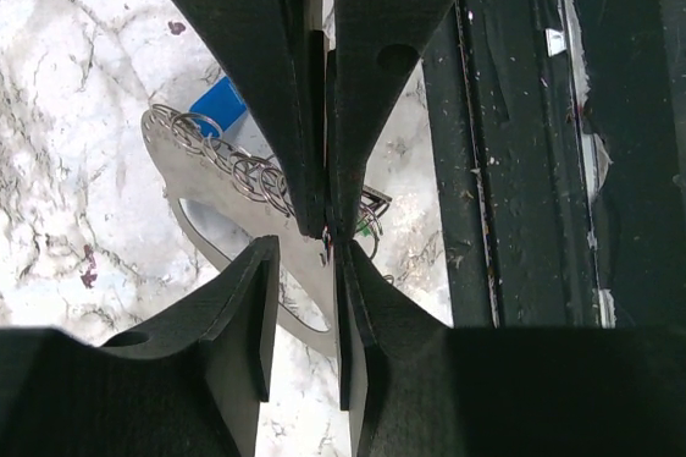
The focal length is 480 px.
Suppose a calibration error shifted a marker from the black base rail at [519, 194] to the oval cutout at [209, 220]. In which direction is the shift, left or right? left
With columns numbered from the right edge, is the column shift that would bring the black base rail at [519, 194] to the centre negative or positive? positive
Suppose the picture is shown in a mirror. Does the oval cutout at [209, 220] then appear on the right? yes
